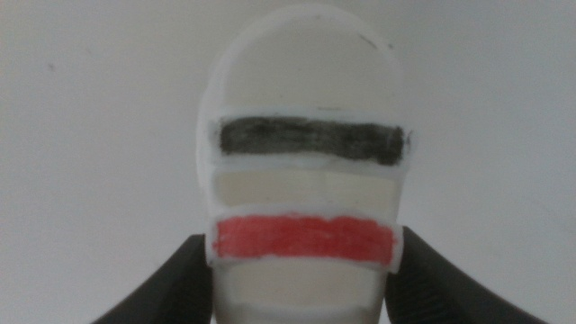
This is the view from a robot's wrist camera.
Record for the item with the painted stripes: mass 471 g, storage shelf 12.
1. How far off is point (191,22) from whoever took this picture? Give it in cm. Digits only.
14
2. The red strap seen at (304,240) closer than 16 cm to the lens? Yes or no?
yes
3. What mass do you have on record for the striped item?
471 g
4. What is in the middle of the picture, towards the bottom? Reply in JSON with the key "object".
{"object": "a pale, rounded item with a black stripe and a red stripe across it"}
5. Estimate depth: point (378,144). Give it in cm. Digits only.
9
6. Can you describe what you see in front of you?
I see a cream-coloured object with a rounded top, crossed by a black band and, below that, a red one, each edged in white. Dark, out-of-focus gripper fingers are on either side of its lower part. Behind it is a plain grey surface with a few small specks.
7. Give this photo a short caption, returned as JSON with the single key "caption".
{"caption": "A round-topped pale object with painted bands between two blurry gripper fingers"}
